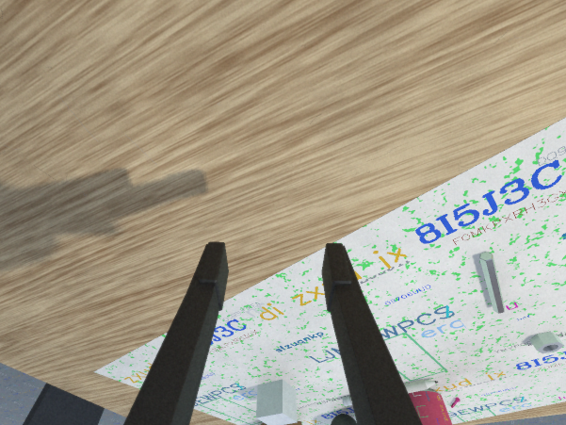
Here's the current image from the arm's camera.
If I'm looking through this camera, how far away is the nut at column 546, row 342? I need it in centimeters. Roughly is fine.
The nut at column 546, row 342 sits about 28 centimeters away.
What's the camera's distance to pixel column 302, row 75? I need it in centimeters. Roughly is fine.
Close to 14 centimeters.
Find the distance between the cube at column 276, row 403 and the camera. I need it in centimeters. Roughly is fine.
33 centimeters from the camera.
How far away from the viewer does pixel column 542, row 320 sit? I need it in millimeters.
Looks like 269 millimeters.
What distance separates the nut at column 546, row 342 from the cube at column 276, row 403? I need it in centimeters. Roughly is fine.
Best guess: 27 centimeters.
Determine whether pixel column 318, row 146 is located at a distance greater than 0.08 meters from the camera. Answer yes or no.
yes
